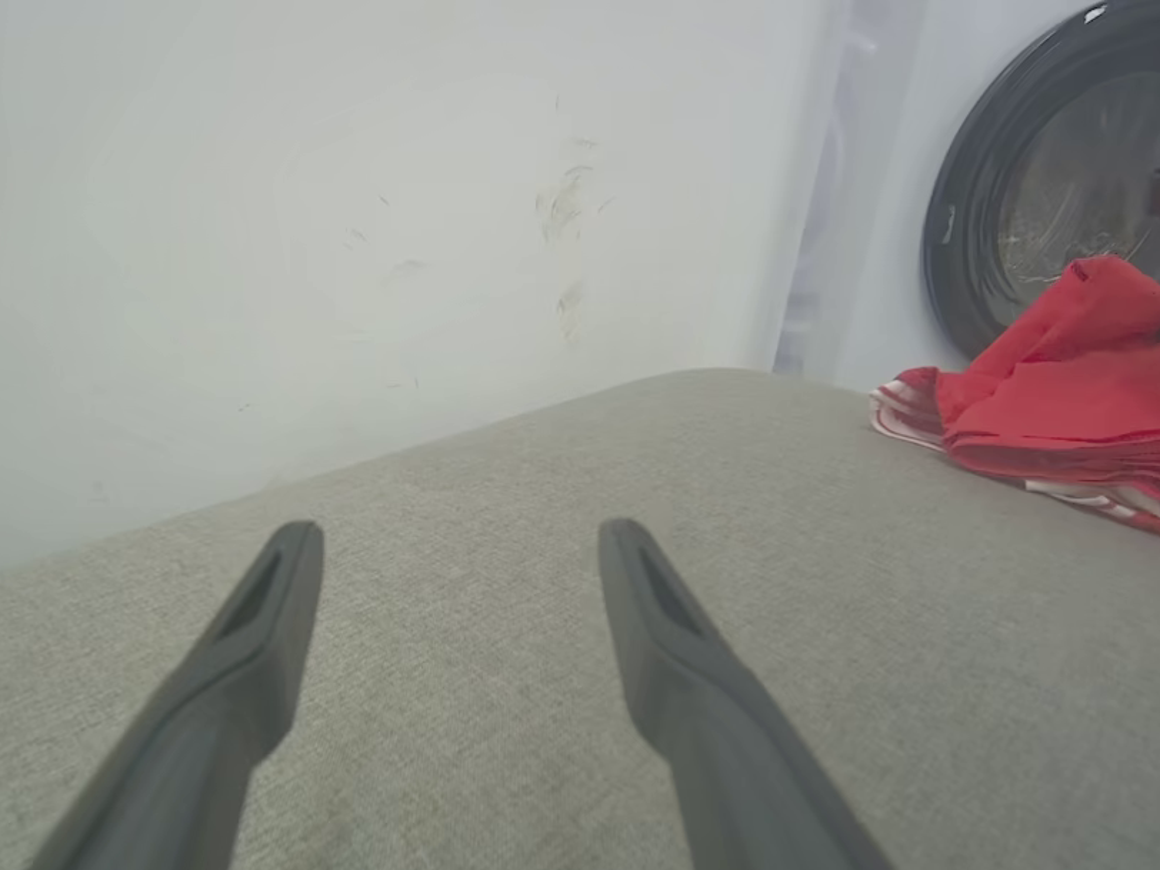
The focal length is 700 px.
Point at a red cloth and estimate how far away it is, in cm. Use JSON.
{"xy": [1122, 419], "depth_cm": 33.1}
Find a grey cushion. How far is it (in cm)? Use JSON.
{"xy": [1096, 712], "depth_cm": 20.9}
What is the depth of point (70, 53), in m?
0.382
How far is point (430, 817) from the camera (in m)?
0.167
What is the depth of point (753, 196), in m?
0.897
